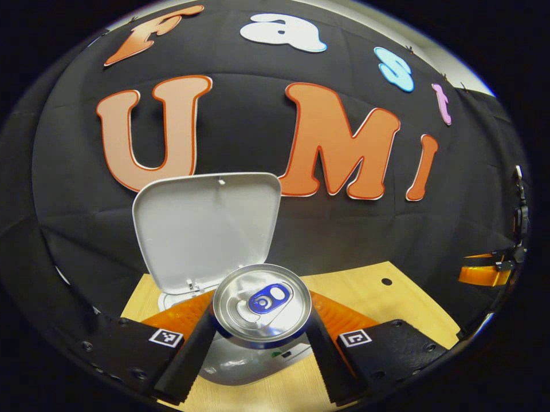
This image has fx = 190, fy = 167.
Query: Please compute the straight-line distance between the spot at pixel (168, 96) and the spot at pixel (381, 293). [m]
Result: approx. 0.968 m
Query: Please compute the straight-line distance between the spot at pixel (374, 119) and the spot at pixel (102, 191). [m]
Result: approx. 0.767 m
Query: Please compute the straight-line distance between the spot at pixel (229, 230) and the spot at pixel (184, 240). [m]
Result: approx. 0.067 m
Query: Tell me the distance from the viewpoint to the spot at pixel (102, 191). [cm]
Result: approx. 31.9 cm
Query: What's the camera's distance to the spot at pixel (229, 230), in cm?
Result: approx. 25.3 cm
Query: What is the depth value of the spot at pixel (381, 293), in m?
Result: approx. 0.570 m
